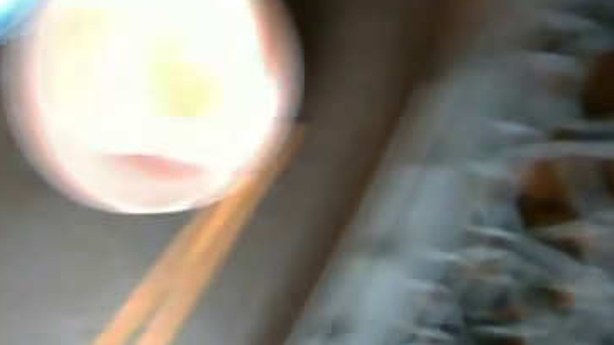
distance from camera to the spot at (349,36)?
280 millimeters
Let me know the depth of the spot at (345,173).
281 millimeters
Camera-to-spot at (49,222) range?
284 millimeters
